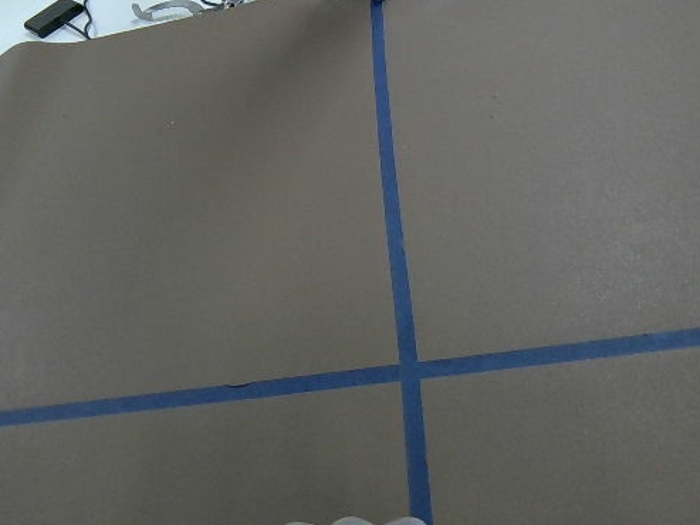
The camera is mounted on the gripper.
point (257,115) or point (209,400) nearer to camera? point (209,400)
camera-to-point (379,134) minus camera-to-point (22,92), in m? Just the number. -0.137
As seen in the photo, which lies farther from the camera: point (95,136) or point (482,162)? point (95,136)
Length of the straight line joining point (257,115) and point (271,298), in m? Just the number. 0.176
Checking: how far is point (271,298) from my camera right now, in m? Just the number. 0.396
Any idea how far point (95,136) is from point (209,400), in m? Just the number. 0.282
